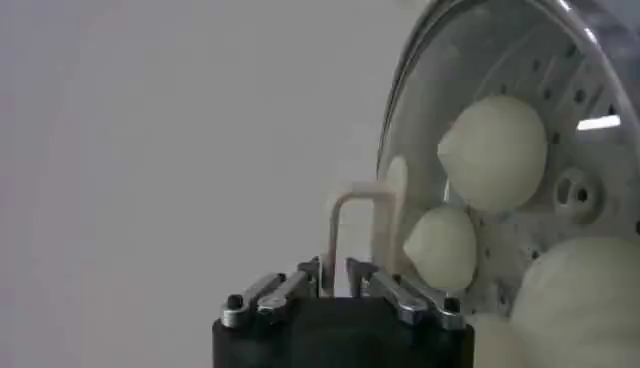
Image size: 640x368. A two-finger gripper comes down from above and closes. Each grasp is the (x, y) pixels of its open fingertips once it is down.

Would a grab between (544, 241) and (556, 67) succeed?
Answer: No

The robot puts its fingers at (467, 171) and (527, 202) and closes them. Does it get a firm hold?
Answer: Yes

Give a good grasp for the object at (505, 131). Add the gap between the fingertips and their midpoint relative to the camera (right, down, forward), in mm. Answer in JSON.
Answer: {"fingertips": [[490, 222], [497, 84]], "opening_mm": 87, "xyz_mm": [111, -18, 207]}

